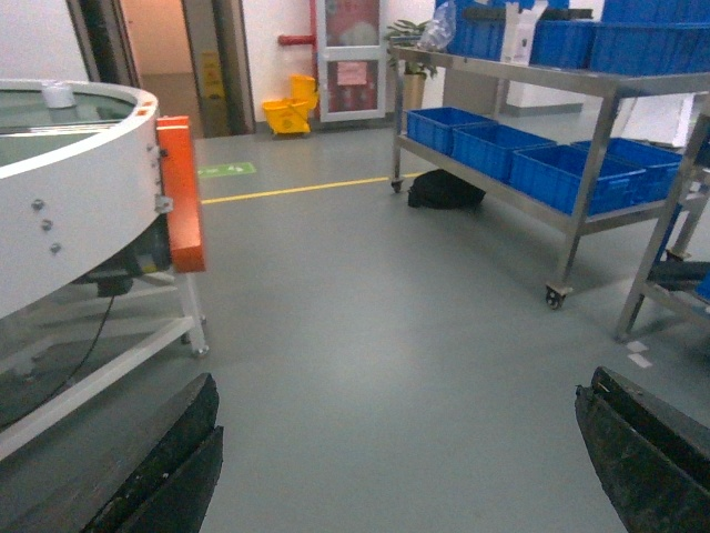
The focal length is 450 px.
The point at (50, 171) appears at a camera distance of 83.7 cm.
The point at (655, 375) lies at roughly 155.3 cm from the camera.
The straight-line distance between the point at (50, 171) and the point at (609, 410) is 100.5 cm.
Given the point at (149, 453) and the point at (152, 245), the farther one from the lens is the point at (152, 245).
